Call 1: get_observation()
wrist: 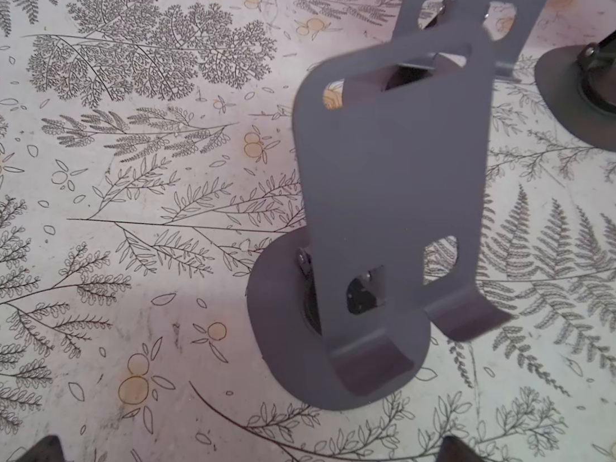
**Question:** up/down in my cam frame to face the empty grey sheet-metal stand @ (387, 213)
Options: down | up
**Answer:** up

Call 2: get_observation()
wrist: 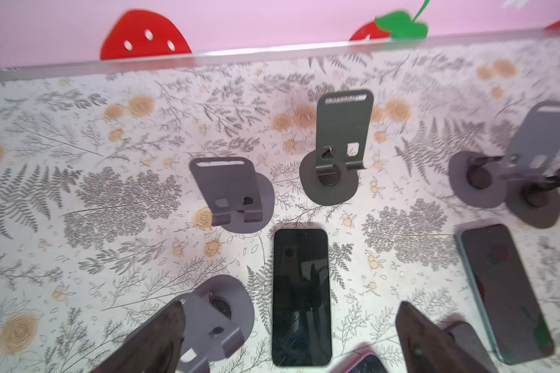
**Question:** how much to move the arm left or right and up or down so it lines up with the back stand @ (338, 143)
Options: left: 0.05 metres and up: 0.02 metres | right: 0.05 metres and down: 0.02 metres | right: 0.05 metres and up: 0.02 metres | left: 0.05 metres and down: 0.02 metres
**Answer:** right: 0.05 metres and up: 0.02 metres

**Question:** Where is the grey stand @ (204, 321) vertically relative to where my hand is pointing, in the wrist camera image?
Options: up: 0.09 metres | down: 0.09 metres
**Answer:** down: 0.09 metres

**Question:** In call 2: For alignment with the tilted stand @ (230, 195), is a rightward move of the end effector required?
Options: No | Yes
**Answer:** No

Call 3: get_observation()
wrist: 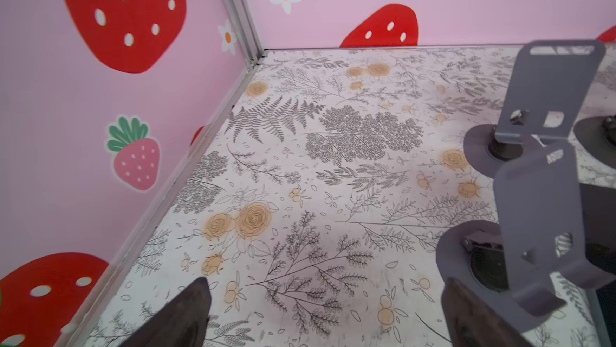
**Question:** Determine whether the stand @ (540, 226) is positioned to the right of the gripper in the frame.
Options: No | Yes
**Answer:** Yes

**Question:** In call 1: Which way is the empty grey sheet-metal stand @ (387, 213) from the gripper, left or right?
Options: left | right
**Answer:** right

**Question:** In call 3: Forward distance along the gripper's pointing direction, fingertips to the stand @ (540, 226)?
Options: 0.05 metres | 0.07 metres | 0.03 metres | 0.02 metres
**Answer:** 0.05 metres

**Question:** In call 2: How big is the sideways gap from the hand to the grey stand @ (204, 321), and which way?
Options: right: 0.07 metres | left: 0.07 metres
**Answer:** left: 0.07 metres

